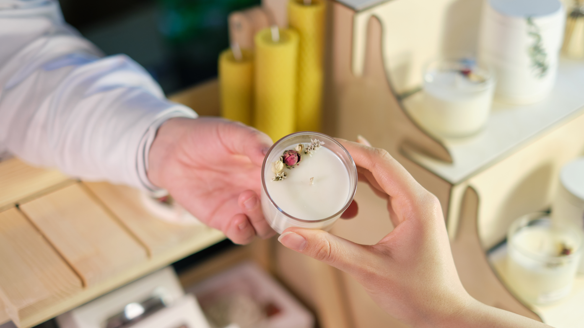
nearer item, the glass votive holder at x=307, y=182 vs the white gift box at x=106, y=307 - the glass votive holder
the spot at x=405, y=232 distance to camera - 58.0 centimeters
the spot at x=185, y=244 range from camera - 74.2 centimeters
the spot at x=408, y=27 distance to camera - 75.6 centimeters
